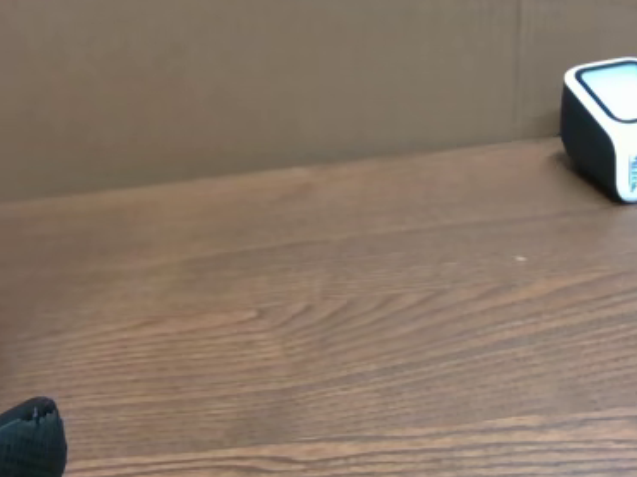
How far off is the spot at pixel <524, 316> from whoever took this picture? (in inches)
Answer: 14.2 in
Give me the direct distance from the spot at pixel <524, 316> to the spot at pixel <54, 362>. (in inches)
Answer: 12.7 in
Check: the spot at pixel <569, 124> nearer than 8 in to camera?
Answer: no
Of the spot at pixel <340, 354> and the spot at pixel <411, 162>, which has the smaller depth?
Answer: the spot at pixel <340, 354>
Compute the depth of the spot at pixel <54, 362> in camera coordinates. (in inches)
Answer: 15.7 in
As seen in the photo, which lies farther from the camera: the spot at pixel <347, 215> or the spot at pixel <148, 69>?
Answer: the spot at pixel <148, 69>
